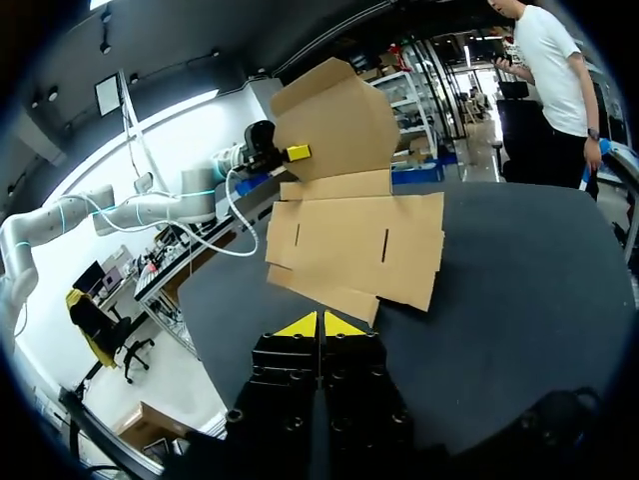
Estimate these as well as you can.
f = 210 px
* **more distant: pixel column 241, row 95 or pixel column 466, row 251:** Pixel column 241, row 95.
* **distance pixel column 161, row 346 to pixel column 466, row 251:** 106 inches.
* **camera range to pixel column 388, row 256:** 10 inches.
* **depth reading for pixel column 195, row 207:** 18 inches.
